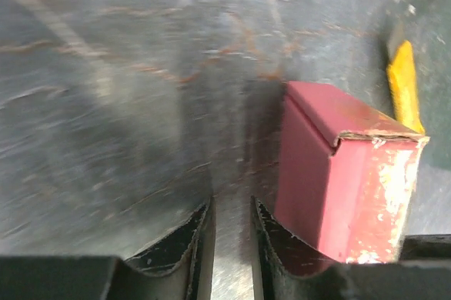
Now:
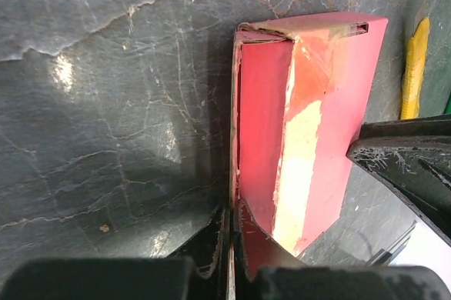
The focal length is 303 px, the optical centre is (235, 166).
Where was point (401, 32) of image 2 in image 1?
[379, 59]
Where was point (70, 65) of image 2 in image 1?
out of view
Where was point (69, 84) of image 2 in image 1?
out of view
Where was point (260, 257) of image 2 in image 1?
on the gripper
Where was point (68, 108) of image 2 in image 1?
out of view
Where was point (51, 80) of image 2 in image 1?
out of view
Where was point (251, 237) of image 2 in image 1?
on the gripper
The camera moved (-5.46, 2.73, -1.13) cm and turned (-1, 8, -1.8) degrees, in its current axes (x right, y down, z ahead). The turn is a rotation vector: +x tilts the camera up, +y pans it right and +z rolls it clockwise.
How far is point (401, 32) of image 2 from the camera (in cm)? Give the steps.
In image 1: (379, 59)
Lens distortion: small
Without the rotation = (379, 59) rotated by (1, -8, 1.8) degrees = (334, 63)
Disparity in x = 334 - 401 = -67 px
Pixels from centre = 334 - 235 = 99 px
Depth = (focal length * move right - pixels from centre * move ahead) / disparity = (303 * (-5.46) - 99 * (-1.13)) / (-67) = (-1654.38 - (-111.87)) / (-67) = -1542.51 / (-67) = 23.0 cm
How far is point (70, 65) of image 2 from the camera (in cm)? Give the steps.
In image 1: out of view, so can't triangulate
Depth ~ 8.0 cm
